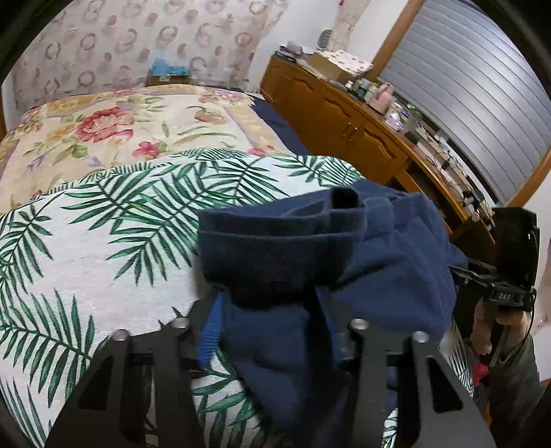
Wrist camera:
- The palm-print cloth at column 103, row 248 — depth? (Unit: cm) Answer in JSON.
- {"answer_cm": 10.3}
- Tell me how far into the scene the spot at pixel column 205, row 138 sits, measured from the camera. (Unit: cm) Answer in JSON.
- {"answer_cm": 65.7}
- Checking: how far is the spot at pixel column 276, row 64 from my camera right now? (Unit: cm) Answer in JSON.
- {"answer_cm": 138.9}
